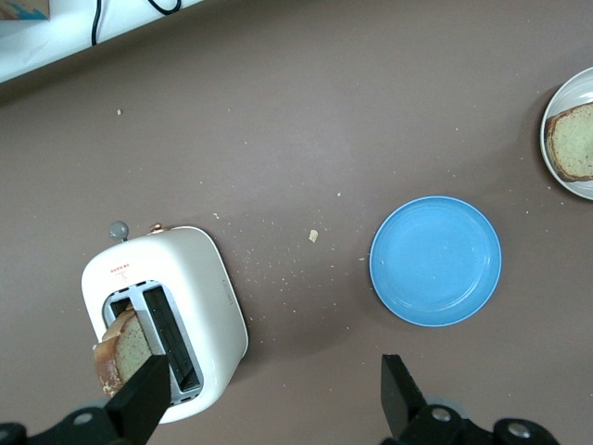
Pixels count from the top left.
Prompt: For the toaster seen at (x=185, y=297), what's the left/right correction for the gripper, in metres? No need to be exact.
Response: left: 0.12

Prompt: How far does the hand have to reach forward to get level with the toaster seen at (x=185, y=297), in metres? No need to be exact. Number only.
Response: 0.25

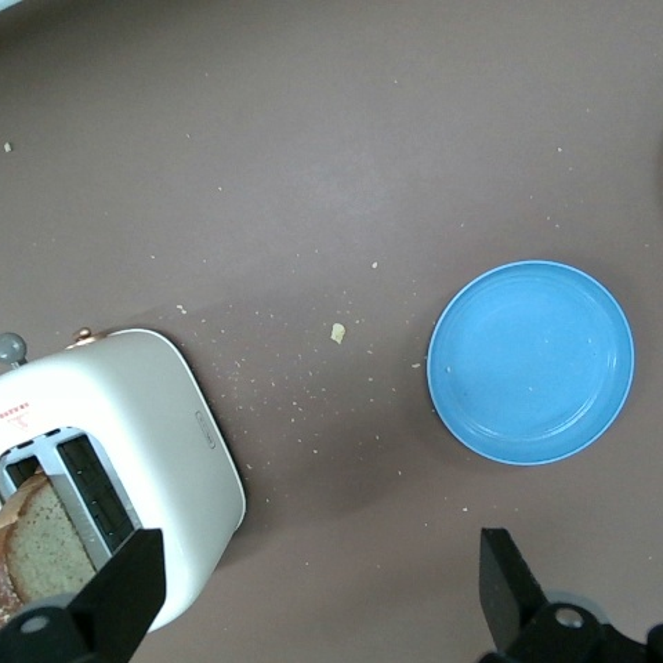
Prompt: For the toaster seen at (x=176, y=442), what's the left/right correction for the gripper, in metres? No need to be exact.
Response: left: 0.14

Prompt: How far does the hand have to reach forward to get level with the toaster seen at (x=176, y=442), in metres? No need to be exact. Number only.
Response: 0.26

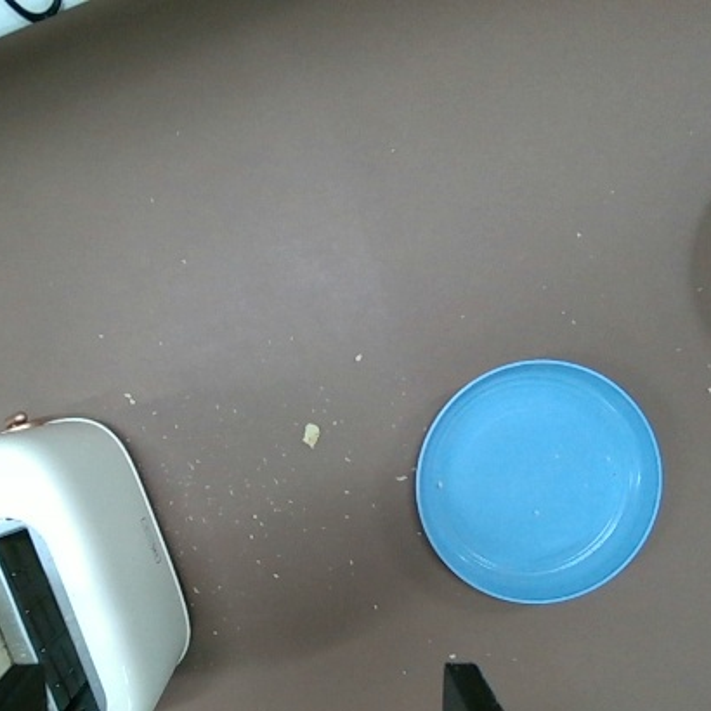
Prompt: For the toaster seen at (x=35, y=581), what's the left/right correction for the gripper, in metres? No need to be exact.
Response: left: 0.16

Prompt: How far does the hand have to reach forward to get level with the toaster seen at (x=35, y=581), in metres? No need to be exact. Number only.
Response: 0.27

